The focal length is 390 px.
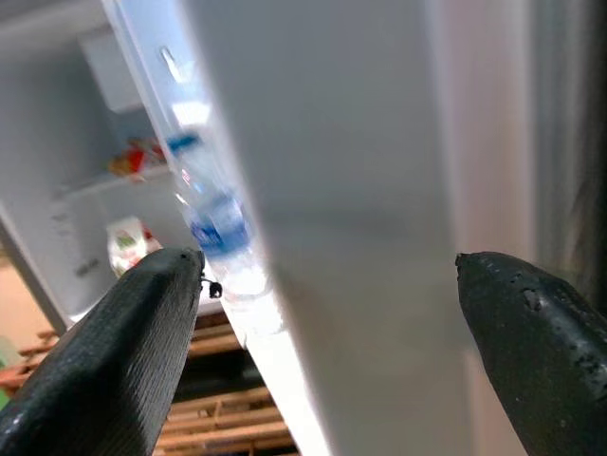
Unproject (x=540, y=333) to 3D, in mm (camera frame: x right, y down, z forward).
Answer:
(43, 20, 69)

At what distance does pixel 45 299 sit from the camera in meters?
0.588

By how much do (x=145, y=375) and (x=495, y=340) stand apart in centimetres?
7.1

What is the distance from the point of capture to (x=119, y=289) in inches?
2.81

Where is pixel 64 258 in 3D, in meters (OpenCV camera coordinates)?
(-0.390, 0.057, 0.617)

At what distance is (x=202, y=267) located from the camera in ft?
0.325

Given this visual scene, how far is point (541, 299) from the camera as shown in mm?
69

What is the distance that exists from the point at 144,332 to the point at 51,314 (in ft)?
2.163

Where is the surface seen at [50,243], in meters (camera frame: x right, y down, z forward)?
(-0.400, 0.032, 0.599)

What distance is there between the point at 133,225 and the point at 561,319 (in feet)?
2.135

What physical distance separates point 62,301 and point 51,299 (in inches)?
0.58

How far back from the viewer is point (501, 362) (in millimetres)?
81

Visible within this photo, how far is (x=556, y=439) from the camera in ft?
0.210

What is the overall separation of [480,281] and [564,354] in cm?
2.6

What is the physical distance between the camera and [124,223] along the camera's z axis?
630mm

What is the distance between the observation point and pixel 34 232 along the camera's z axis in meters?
0.577

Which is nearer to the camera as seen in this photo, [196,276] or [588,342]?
[588,342]

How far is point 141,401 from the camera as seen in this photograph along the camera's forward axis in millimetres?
65
